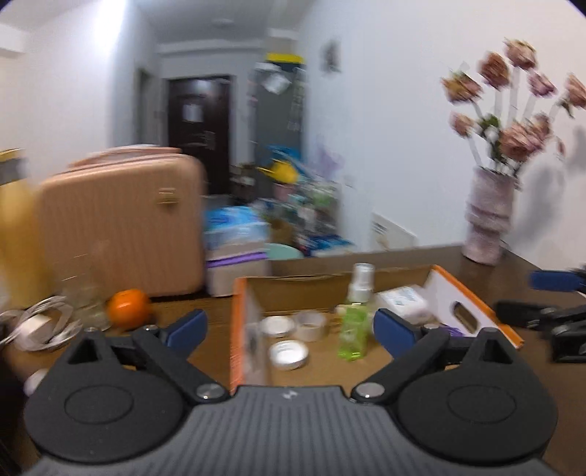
I need the actual distance from the open cardboard box at (473, 297) to the surface at (235, 47), not the on-screen one. Answer in centimetres. Reply in plain English.
Answer:
Looks like 465.4 centimeters.
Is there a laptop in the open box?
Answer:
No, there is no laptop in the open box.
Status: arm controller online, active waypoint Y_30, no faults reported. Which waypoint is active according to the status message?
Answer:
Y_30
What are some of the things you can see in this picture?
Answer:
An open box, a bottle with green contents, an orange, a vase of flowers and black gripper fingers.
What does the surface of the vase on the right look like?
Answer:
It has a mottled, marbled look in pale pinkish and grey tones.
